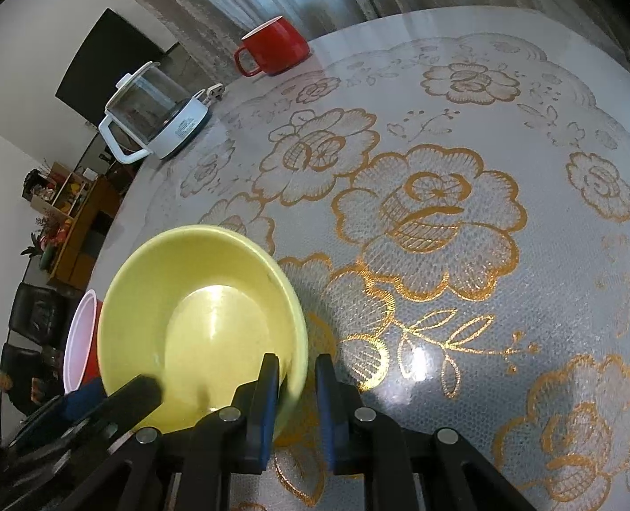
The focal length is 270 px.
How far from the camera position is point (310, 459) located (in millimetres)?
101

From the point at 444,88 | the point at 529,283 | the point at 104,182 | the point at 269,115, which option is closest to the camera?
the point at 529,283

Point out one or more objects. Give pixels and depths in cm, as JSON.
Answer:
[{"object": "yellow bowl", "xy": [200, 316], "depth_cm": 14.4}, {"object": "table", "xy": [457, 255], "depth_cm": 11.9}]

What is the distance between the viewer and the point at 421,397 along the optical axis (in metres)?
0.097

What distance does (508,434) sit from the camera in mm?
70

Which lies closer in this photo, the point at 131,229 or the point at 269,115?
the point at 269,115

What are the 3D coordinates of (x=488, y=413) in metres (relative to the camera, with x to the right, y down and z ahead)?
(0.072, 0.060, 0.079)

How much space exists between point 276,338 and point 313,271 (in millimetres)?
45

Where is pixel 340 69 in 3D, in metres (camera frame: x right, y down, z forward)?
(0.035, -0.232, 0.278)

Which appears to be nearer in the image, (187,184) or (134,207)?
(187,184)

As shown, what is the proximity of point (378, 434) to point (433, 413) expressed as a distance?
46mm

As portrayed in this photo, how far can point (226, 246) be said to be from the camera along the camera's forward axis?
0.417 feet

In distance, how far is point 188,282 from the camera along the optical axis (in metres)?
0.144

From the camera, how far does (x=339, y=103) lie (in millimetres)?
235

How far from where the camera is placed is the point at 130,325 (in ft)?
0.415

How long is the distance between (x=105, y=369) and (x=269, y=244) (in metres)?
0.132

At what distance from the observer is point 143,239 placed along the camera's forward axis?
30.9cm

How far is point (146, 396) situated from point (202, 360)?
0.042m
